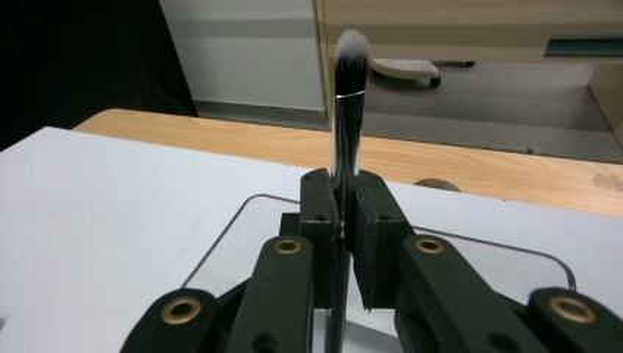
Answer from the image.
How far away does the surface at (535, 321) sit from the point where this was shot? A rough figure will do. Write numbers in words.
fifty-four millimetres
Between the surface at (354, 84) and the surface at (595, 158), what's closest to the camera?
the surface at (354, 84)
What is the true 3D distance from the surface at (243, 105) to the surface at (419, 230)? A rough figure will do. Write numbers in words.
one thousand five hundred forty-three millimetres
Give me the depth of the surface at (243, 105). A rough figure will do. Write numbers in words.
one thousand six hundred seventy-one millimetres
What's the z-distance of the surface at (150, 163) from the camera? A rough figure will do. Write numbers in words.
three hundred sixty-eight millimetres
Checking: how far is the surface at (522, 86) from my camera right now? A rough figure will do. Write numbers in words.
one thousand six hundred eighteen millimetres
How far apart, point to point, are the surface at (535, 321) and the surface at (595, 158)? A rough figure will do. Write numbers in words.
one thousand five hundred nine millimetres
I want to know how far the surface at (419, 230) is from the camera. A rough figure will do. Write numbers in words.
two hundred fifty-one millimetres
